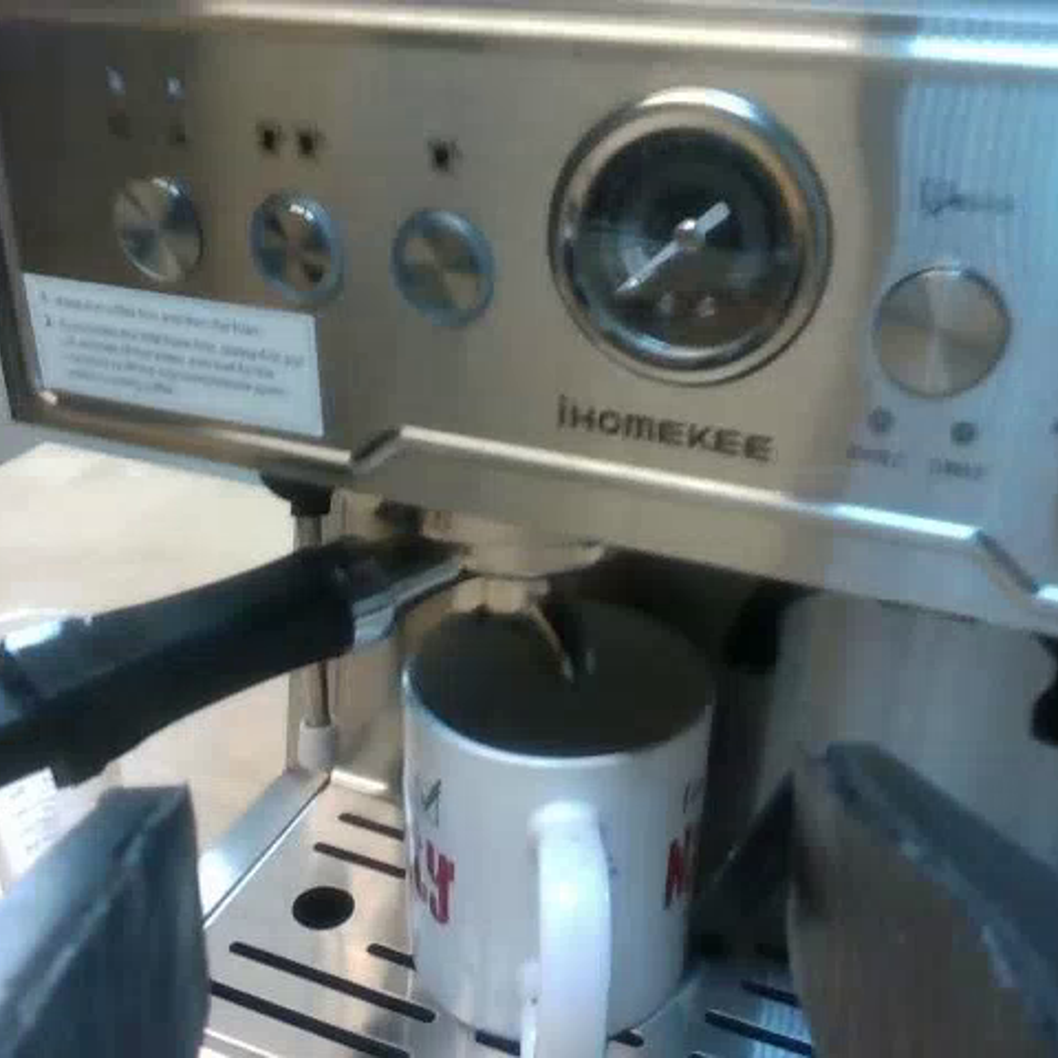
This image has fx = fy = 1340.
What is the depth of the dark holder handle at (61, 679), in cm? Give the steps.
Actual span ≈ 3.1 cm
Opposite edges: (44, 626), (93, 773)
Apparent span = √((93 - 44)² + (773 - 626)²) = 155 px
Depth = focal length × actual span / apparent span = 1340 × 3.1 / 155 = 26.8 cm
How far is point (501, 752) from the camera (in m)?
0.319
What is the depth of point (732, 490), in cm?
23.6
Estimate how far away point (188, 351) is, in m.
0.273
